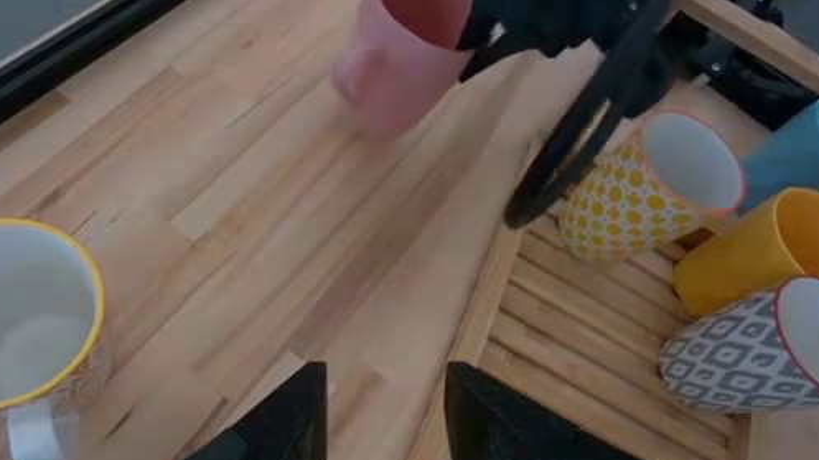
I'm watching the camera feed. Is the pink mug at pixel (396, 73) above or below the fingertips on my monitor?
The pink mug at pixel (396, 73) appears above the fingertips in the image.

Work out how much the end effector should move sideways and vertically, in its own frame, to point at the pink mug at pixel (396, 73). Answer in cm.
Move 2.2 centimeters right and 7.5 centimeters up.

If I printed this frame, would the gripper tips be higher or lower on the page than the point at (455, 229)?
In the frame, the gripper tips appear lower than the point at (455, 229).

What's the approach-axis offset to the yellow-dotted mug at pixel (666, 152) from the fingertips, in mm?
Looks like 304 millimeters.

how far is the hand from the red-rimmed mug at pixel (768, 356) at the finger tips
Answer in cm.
34.5 centimeters.

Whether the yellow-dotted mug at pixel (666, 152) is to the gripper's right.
yes

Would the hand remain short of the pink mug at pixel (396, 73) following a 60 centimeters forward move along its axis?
no

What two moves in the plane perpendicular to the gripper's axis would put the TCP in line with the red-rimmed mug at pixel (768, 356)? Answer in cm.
Move 25.8 centimeters right and 9.4 centimeters down.

